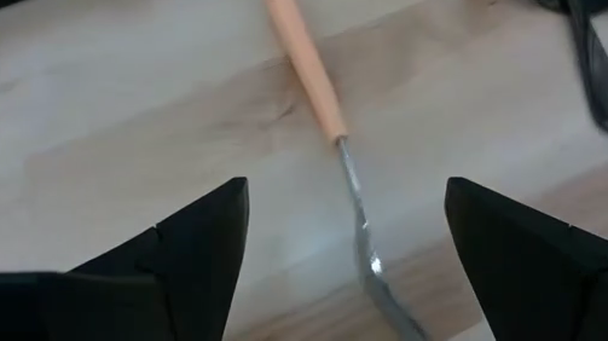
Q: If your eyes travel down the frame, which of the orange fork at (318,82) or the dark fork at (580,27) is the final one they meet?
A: The orange fork.
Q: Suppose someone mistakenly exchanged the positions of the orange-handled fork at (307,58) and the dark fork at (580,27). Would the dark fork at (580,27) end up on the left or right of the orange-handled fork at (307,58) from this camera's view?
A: Left.
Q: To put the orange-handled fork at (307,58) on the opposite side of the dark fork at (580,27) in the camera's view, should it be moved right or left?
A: Right.
